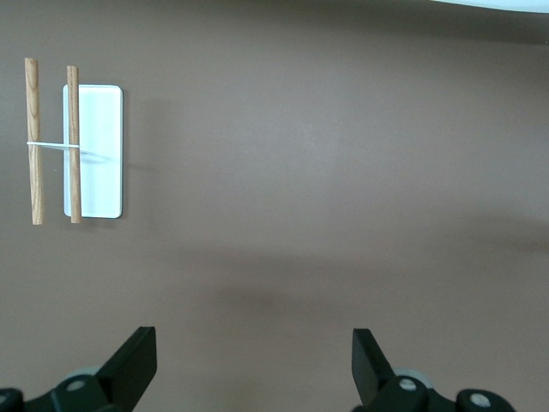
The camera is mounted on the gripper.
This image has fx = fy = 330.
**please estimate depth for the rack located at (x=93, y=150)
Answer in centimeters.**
60.0 centimeters

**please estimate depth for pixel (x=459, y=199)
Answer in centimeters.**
58.8 centimeters

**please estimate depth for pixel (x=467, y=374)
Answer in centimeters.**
61.0 centimeters

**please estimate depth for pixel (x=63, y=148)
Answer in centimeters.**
50.2 centimeters

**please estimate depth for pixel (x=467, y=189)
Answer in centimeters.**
58.6 centimeters

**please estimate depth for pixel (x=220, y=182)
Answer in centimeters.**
60.0 centimeters

